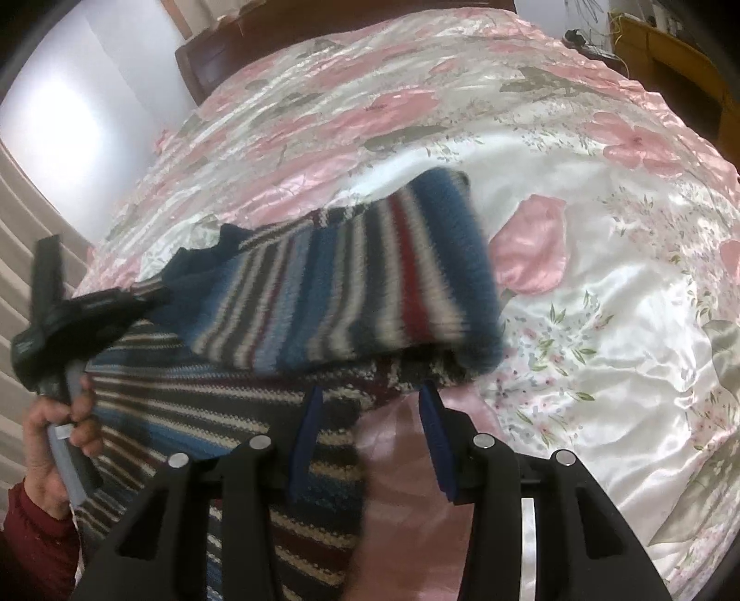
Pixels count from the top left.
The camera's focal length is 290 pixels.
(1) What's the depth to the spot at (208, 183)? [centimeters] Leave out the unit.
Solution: 47.8
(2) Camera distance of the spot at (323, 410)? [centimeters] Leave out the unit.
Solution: 15.4
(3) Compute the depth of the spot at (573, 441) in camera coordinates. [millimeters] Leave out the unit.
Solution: 99
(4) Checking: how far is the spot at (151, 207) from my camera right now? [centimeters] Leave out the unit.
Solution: 56.7
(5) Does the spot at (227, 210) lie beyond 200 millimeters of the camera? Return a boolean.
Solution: True
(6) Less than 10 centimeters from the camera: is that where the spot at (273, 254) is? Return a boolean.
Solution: False
